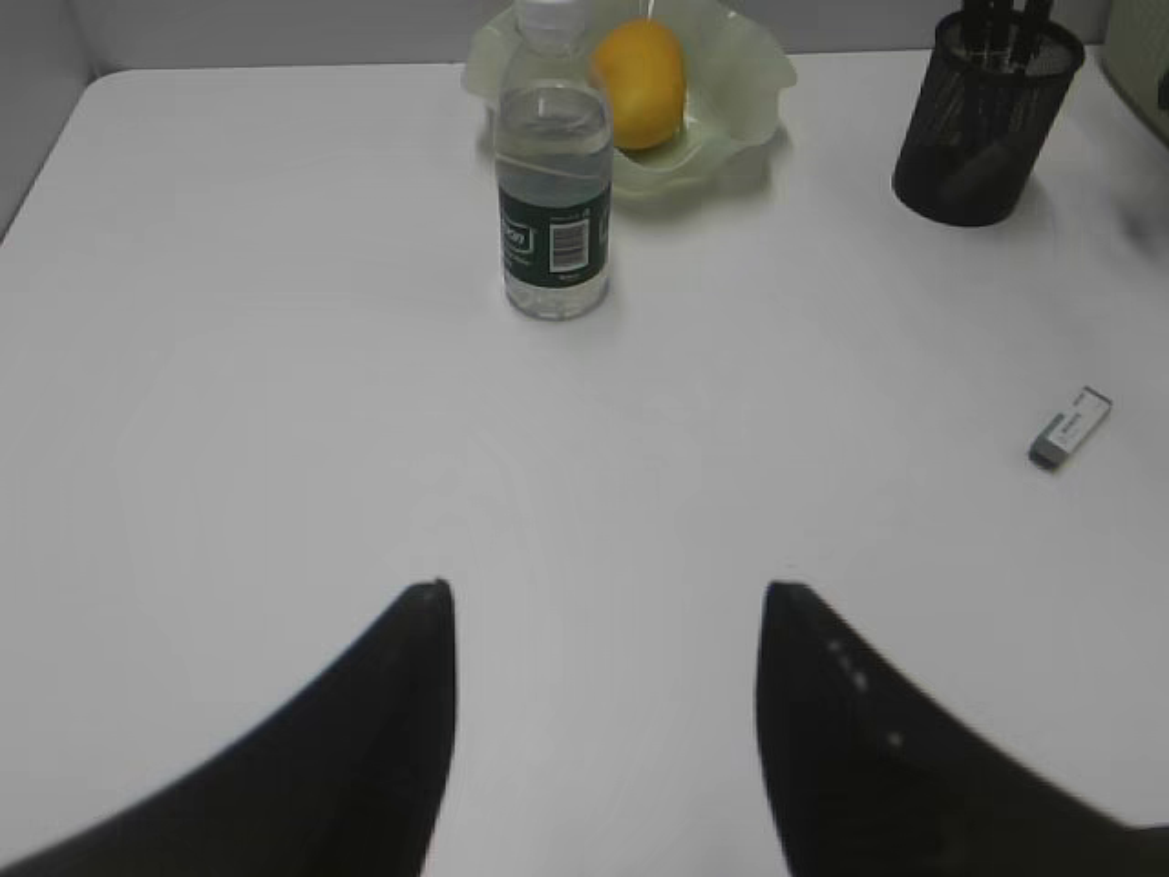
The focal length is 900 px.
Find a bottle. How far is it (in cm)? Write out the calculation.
Position in the image: (554, 119)
Edge pixels: (495, 159), (610, 159)
Apparent size = 610 - 495 = 115 px
True size ~ 5.6 cm
Depth = focal length * true size / apparent size = 900 * 5.6 / 115 = 43.8 cm
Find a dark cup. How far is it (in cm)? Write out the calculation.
Position in the image: (983, 114)
Edge pixels: (919, 98), (1046, 138)
Apparent size = sqrt((1046 - 919)**2 + (138 - 98)**2) = 133 px
True size ~ 7.4 cm
Depth = focal length * true size / apparent size = 900 * 7.4 / 133 = 50.1 cm
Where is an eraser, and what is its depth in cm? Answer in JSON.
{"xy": [1073, 424], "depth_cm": 44.1}
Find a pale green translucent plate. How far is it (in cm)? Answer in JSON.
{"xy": [740, 72], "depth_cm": 61.5}
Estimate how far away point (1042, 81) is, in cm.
48.7
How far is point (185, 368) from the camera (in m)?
0.469
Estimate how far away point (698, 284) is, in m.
0.519
